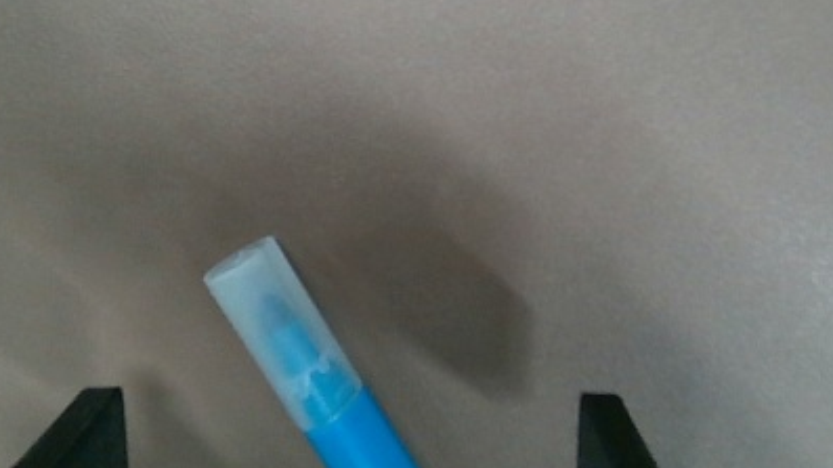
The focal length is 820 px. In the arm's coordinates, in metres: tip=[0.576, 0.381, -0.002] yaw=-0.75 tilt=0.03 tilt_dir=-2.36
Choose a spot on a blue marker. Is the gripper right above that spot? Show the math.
Blue marker: at (353, 450)
Going straight down, the gripper lands at: (360, 416)
Gap right in the image ≈ -0.001 m
Gap up in the image ≈ -0.005 m
Image right, in the arm's axes = (cos(yaw), sin(yaw)) = (cos(-0.75), sin(-0.75)) = (0.732, -0.682)
Image up, in the arm's axes = (-sin(yaw), cos(yaw)) = (0.682, 0.732)
Move = gap right · image right + gap up · image up = -0.001 · (0.732, -0.682) + (-0.005) · (0.682, 0.732) = (-0.004, -0.003) m
Goal = tip + move = (0.576, 0.381) + (-0.004, -0.003) = (0.572, 0.378) m
Length of the move = √((-0.004)² + (-0.003)²) = 0.005 m
Lined up (within 0.02 m)? 0.005 < 0.02, so yes
